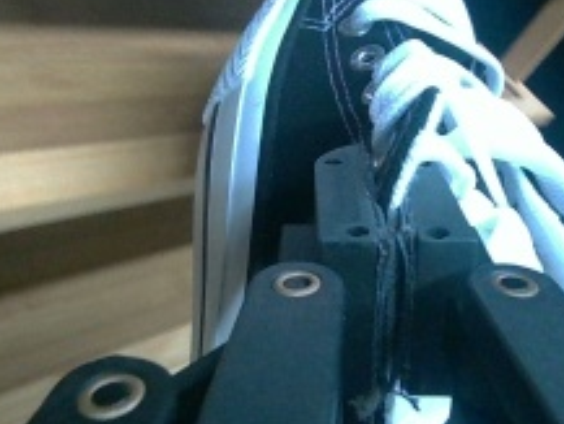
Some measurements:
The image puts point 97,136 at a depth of 0.188 metres.
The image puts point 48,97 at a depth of 0.190 metres.
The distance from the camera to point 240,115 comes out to 0.131 metres.
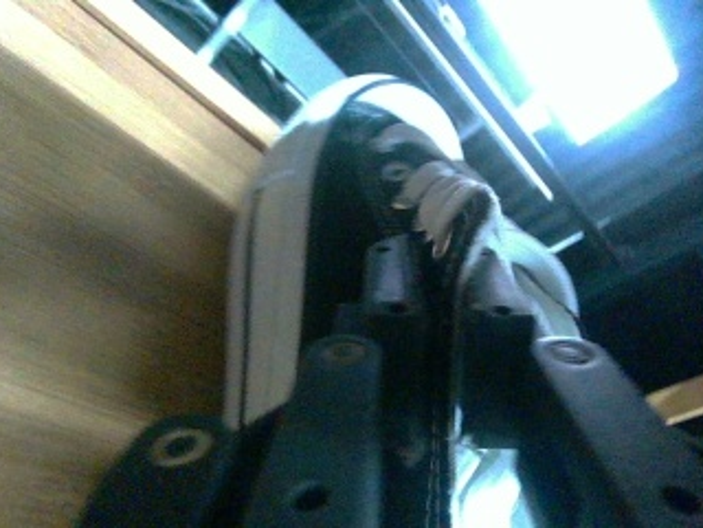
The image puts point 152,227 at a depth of 0.141 metres.
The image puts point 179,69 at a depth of 0.181 metres.
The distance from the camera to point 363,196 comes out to 0.137 metres.
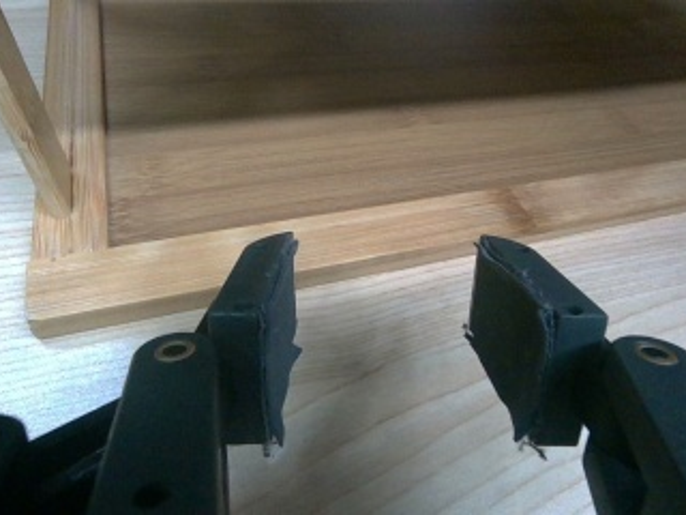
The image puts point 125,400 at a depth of 0.060 metres.
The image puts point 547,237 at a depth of 0.168 metres.
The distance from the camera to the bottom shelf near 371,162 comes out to 0.178 metres.
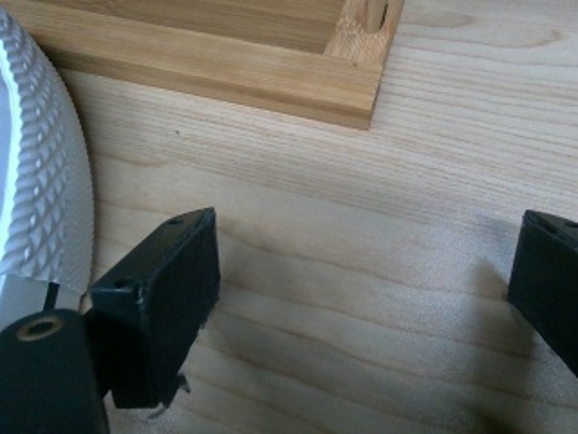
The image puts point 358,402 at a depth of 0.090 metres.
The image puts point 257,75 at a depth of 0.130 metres.
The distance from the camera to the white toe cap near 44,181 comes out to 0.098 metres.
